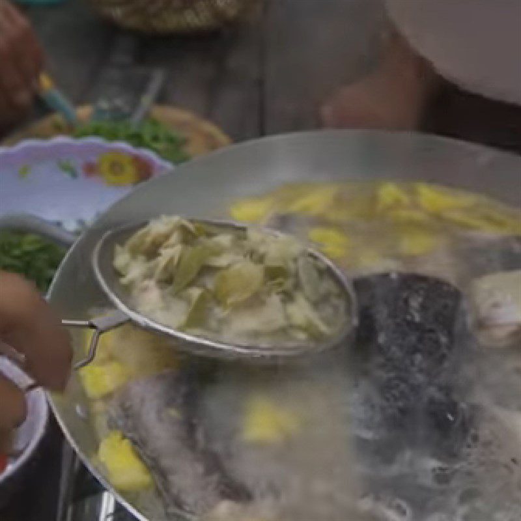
I want to know how far the yellow pineapple chunk at (123, 464) is from the metal skimmer ladle at (187, 338). [centimetres]
Answer:
8.5
What's the z-distance of the fish piece at (413, 351) from the camera in centimetres?
Answer:
98.2
From this photo, how wide is the fish piece at (413, 351) in centimetres?
Answer:
6.2
